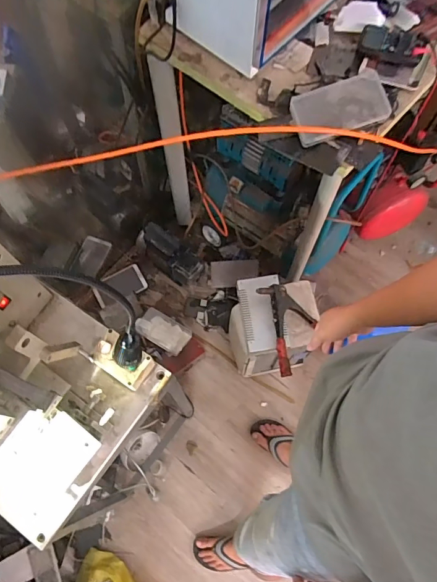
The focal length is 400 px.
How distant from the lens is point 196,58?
98.8 centimetres

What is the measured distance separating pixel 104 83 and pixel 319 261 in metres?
0.998

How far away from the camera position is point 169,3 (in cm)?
94.4

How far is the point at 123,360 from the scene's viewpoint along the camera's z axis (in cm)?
57.3

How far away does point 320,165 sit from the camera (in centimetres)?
87.8

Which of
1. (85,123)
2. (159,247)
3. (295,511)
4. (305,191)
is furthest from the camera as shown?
(85,123)

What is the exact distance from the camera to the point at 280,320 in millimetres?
1105

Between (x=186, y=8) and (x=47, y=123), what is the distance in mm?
991

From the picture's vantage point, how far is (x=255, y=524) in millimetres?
729

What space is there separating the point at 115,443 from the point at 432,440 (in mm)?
540

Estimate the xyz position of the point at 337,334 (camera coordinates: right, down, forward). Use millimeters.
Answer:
(204, 91, 737)

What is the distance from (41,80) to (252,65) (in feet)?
3.486

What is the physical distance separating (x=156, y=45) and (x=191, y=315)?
806 millimetres

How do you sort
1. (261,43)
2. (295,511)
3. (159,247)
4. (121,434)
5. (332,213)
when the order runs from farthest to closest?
1. (159,247)
2. (332,213)
3. (261,43)
4. (121,434)
5. (295,511)

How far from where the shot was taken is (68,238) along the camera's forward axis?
1598 mm

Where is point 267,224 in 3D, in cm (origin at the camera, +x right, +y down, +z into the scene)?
(14.6, -18.7, 140.3)

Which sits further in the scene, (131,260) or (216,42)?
(131,260)

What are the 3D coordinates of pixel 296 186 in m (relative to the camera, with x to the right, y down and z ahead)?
(0.213, -0.276, 1.287)

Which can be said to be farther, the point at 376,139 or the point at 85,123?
the point at 85,123

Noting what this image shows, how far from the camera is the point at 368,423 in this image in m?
0.385

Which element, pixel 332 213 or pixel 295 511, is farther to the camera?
pixel 332 213

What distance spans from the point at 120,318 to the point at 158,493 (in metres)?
0.659

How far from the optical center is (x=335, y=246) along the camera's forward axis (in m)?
1.394
